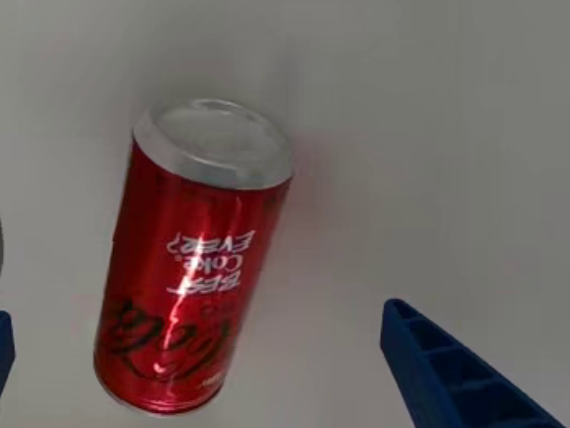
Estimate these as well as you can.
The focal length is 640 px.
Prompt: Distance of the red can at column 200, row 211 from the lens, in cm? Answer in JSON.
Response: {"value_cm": 18.6}

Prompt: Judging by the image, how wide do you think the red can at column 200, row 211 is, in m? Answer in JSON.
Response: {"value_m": 0.049}

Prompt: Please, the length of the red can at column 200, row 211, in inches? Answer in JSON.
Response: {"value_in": 4.4}

